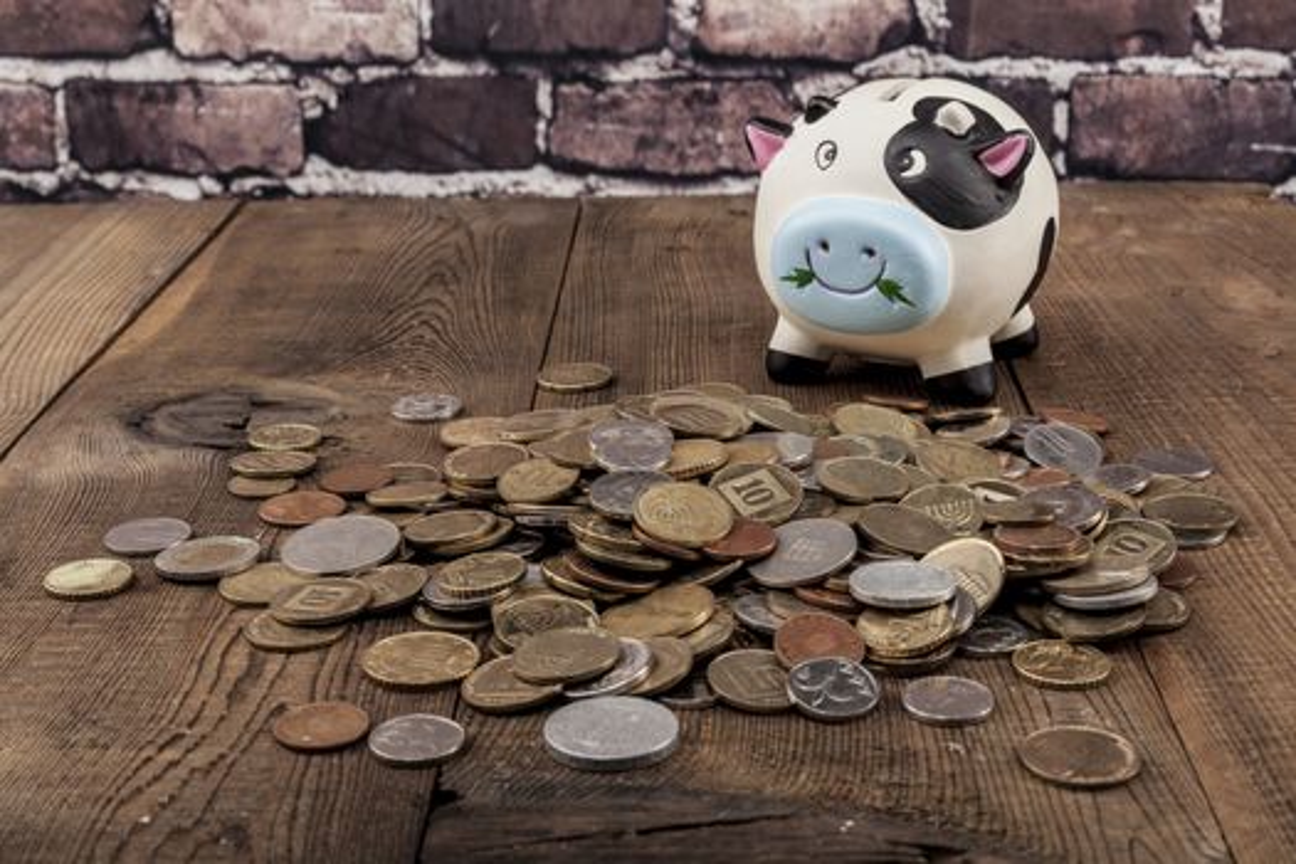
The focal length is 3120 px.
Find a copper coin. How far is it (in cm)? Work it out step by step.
Pixel: (1080, 756)
Edges: (1018, 749), (1139, 764)
Size in pixels = √((1139 - 1018)² + (764 - 749)²) = 122 px
True size ≈ 2.3 cm
Depth = focal length × true size / size in pixels = 3120 × 2.3 / 122 = 58.8 cm
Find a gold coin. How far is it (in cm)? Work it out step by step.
Pixel: (420, 660)
Edges: (361, 665), (480, 655)
Size in pixels = √((480 - 361)² + (665 - 655)²) = 119 px
True size ≈ 2.4 cm
Depth = focal length × true size / size in pixels = 3120 × 2.4 / 119 = 62.9 cm
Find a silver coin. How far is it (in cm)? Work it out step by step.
Pixel: (610, 734)
Edges: (546, 736), (677, 731)
Size in pixels = √((677 - 546)² + (736 - 731)²) = 131 px
True size ≈ 2.5 cm
Depth = focal length × true size / size in pixels = 3120 × 2.5 / 131 = 59.5 cm
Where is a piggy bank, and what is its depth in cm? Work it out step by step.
Pixel: (902, 233)
Edges: (833, 97), (988, 398)
Size in pixels = √((988 - 833)² + (398 - 97)²) = 339 px
True size ≈ 8.6 cm
Depth = focal length × true size / size in pixels = 3120 × 8.6 / 339 = 79.2 cm
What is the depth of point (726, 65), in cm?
114.5
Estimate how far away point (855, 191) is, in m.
0.781
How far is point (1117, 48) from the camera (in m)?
1.144
